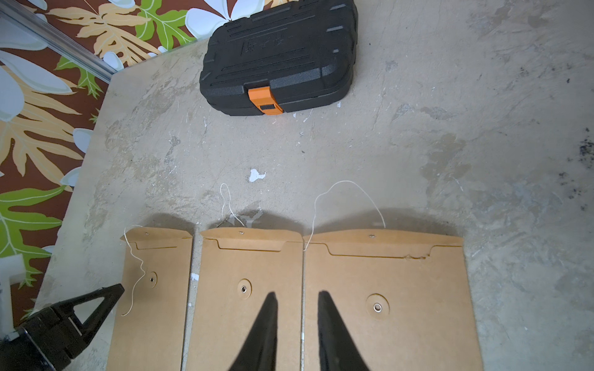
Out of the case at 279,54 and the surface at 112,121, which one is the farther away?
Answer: the surface at 112,121
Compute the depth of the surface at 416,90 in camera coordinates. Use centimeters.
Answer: The surface at 416,90 sits about 28 cm away.
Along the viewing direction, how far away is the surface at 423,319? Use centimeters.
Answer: It's about 21 cm away.
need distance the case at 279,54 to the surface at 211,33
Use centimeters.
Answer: 35 cm or so.
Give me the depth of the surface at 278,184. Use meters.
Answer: 0.32 m from the camera.
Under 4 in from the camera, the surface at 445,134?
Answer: no
